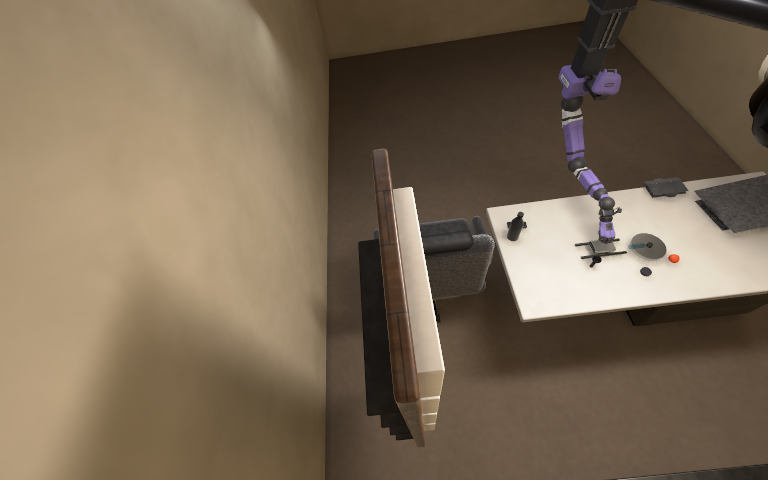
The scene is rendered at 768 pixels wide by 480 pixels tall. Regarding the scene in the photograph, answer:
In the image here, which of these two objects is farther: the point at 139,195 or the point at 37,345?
the point at 139,195

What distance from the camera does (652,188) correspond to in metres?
2.232

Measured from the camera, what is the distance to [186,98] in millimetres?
1209

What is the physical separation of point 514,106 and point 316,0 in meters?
2.931

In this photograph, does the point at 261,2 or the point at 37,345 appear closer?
the point at 37,345

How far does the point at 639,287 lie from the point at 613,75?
3.721 feet

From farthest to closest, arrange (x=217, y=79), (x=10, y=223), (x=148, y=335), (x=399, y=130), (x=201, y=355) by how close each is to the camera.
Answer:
(x=399, y=130), (x=217, y=79), (x=201, y=355), (x=148, y=335), (x=10, y=223)

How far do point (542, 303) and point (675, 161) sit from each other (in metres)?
2.722

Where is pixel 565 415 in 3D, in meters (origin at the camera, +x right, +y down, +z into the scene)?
(1.217, 1.177, 2.290)

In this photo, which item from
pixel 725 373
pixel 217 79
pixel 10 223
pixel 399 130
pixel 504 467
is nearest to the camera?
pixel 10 223

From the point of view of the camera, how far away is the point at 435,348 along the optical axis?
63.2 cm

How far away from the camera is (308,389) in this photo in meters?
2.140

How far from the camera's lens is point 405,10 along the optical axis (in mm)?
4684

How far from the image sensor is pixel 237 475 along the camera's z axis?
122.0 cm

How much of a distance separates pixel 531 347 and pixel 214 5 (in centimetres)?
281.9

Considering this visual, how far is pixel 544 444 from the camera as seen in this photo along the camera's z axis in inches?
87.17

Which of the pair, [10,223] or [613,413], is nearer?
[10,223]

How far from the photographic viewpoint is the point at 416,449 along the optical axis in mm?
2274

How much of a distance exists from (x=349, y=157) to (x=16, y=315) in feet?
11.458

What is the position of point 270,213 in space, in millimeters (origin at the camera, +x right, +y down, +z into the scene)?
(-625, -146, 1881)

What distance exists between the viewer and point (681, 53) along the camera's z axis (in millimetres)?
3721

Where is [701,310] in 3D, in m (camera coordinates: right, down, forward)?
(2.159, 0.479, 2.322)

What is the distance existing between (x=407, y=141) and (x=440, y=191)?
85.4cm
